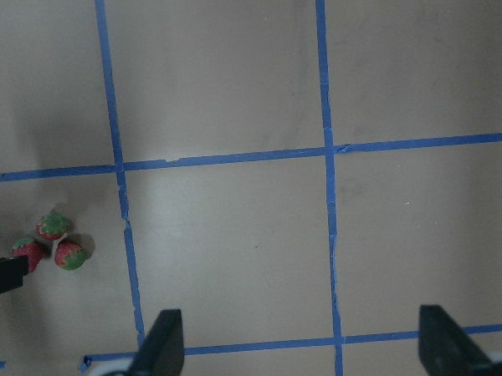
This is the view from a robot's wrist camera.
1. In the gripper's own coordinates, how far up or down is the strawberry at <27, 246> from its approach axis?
Down 5.1 cm
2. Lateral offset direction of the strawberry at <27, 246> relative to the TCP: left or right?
Left
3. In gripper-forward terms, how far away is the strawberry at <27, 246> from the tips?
About 27.3 cm
